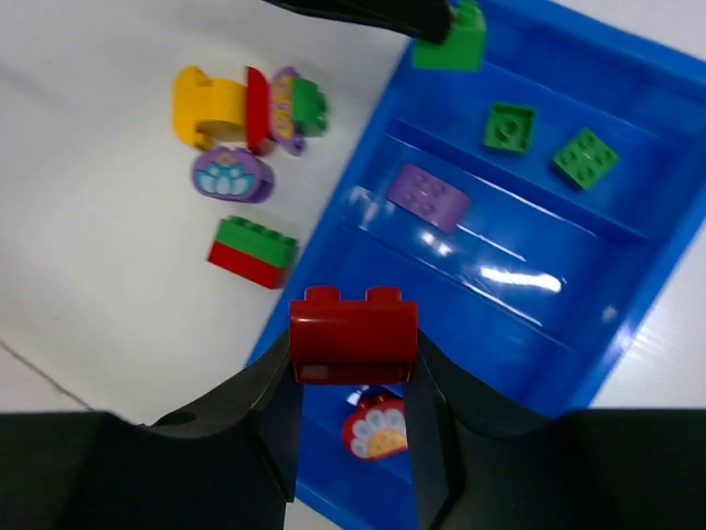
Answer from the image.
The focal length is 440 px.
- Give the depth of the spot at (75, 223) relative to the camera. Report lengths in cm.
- Close to 42.2 cm.
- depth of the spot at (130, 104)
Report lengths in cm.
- The spot at (130, 104) sits about 40.6 cm away.
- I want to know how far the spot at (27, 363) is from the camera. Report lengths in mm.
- 439 mm or so.
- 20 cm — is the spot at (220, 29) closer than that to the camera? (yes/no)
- no
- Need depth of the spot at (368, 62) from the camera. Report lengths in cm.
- Roughly 35.6 cm.
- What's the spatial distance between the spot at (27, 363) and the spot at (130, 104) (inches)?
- roughly 11.2 in
